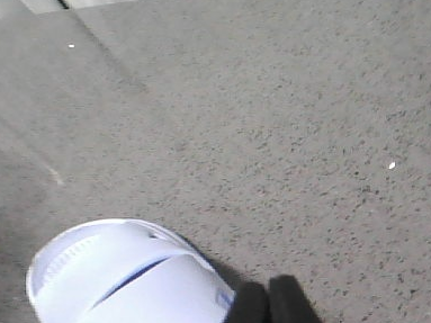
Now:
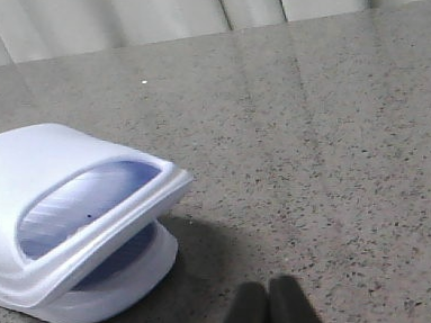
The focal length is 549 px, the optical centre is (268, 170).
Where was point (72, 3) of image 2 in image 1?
out of view
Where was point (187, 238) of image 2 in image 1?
out of view
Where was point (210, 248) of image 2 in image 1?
out of view
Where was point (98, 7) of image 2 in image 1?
out of view
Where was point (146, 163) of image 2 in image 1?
out of view
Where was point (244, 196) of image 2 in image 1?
[401, 316]
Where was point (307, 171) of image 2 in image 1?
out of view
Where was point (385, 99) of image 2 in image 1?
out of view
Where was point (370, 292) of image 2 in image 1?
out of view
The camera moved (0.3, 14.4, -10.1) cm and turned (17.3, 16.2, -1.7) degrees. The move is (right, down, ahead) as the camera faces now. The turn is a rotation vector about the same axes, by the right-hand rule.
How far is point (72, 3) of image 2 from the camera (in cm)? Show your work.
Same point in image 1: out of view, so can't triangulate
Depth ~ 73.0 cm
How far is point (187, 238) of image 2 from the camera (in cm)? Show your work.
Same point in image 1: out of view, so can't triangulate
Depth ~ 33.9 cm
